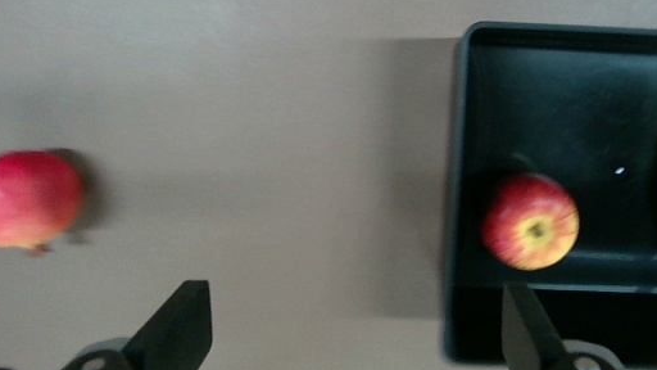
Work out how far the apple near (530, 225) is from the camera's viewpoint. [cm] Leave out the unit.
37.4
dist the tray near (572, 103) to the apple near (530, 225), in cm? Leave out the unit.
12.0
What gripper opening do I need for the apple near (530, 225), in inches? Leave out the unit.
2.7
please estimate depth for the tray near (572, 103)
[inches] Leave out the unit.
16.8
